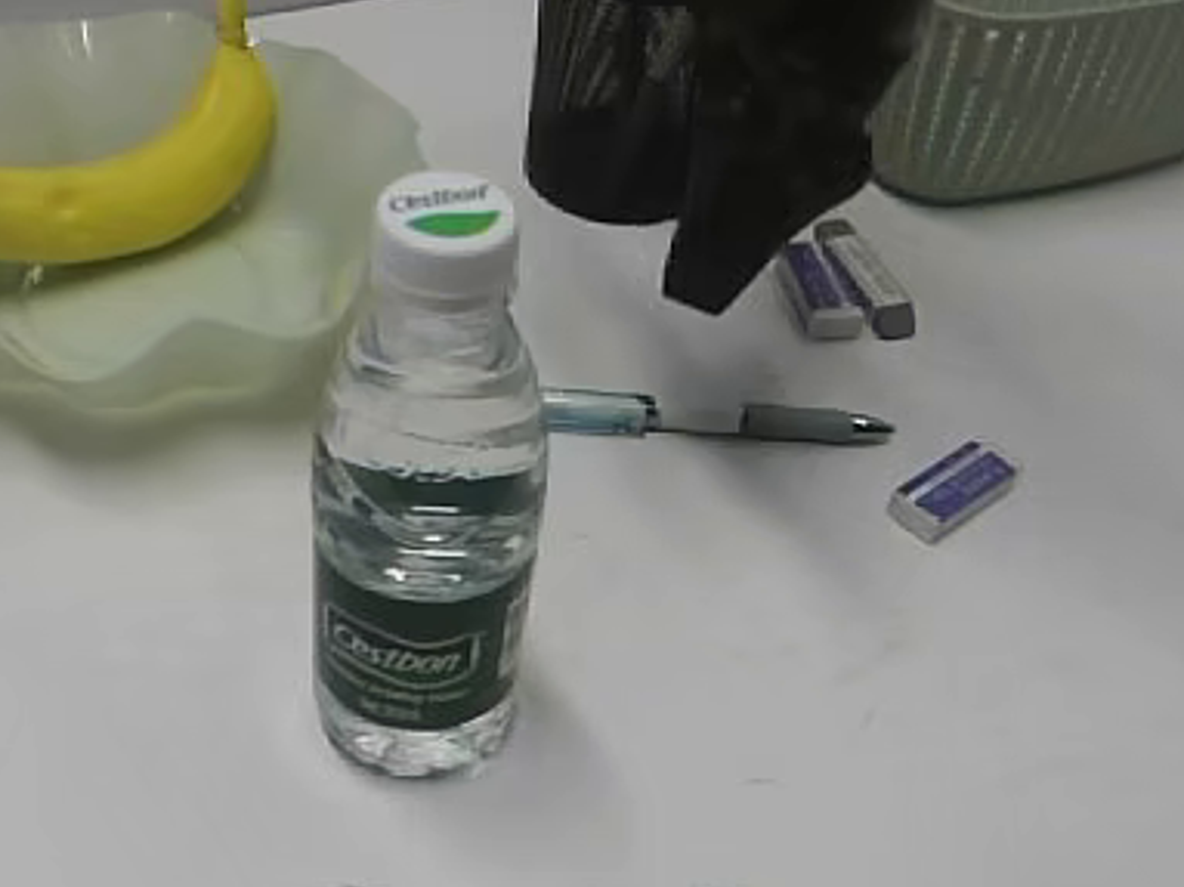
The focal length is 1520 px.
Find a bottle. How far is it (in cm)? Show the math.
Position in the image: (421, 505)
Edges: (315, 461), (545, 489)
Apparent span = sqrt((545 - 315)**2 + (489 - 461)**2) = 232 px
True span ~ 5.5 cm
Depth = focal length * true span / apparent span = 1520 * 5.5 / 232 = 36.0 cm
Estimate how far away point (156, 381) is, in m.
0.497
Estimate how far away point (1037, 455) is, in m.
0.545
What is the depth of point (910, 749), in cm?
45.2
